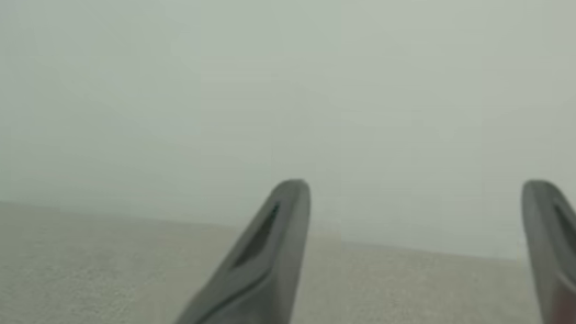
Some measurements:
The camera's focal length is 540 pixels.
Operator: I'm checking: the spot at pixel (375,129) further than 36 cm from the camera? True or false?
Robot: True.
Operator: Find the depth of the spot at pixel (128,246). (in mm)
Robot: 543
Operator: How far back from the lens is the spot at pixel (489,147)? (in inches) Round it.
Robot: 25
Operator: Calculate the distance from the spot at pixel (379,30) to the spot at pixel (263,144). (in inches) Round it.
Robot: 9
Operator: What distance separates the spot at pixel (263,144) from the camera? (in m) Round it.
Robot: 0.74
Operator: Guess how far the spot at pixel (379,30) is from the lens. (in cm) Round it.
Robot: 64
